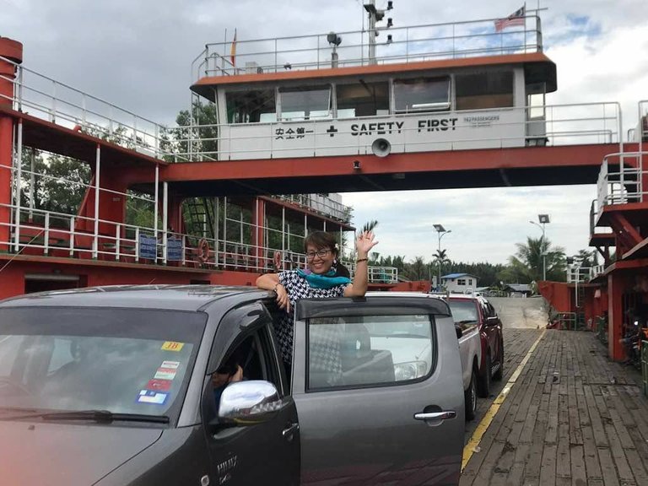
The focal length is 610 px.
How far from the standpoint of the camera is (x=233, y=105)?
18.2 metres

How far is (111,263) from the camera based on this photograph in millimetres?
13203

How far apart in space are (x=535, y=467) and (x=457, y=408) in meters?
3.16

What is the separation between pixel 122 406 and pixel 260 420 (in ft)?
1.79

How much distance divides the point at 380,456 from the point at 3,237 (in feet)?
35.1

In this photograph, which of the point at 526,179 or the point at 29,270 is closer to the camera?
the point at 29,270

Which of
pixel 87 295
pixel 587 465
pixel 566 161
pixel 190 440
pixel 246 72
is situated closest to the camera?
pixel 190 440

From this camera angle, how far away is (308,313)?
331 centimetres

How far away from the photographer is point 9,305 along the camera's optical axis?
2.88 m

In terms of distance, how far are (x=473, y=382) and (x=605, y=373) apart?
6179 mm

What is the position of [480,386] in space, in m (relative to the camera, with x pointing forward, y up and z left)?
(9.79, -2.30, -2.51)

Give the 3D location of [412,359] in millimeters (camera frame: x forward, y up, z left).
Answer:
(3570, -684, -516)

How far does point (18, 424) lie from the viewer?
225cm

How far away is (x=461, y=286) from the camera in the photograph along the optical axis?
76.0 m

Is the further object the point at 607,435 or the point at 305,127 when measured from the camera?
the point at 305,127

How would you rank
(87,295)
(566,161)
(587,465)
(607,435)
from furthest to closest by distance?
(566,161) → (607,435) → (587,465) → (87,295)

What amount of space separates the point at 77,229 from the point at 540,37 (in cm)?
1319

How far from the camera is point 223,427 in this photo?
2436 mm

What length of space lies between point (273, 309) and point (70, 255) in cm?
1053

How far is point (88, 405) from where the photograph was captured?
2.39 meters

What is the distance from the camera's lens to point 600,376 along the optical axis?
12.5m

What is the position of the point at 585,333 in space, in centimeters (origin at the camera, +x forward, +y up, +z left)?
(2912, -433, -1247)

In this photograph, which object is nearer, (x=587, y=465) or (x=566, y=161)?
(x=587, y=465)
